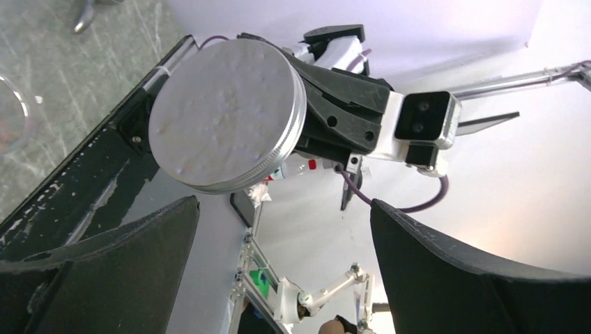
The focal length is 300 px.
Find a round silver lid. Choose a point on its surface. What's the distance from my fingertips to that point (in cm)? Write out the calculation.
Where the fingertips would meet: at (282, 204), depth ≈ 14.9 cm
Round silver lid: at (228, 109), depth ≈ 14.6 cm
Ahead = object depth − fingertip depth = 14.6 − 14.9 = -0.3 cm
Right of the fingertips ≈ -2.6 cm
Down from the fingertips ≈ -4.6 cm
Total distance = √(ahead² + right² + down²) = √((-0.3)² + (-2.6)² + (-4.6)²) = 5.3 cm
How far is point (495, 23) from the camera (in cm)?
77.3
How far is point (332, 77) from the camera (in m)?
0.209
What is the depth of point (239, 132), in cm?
14.1
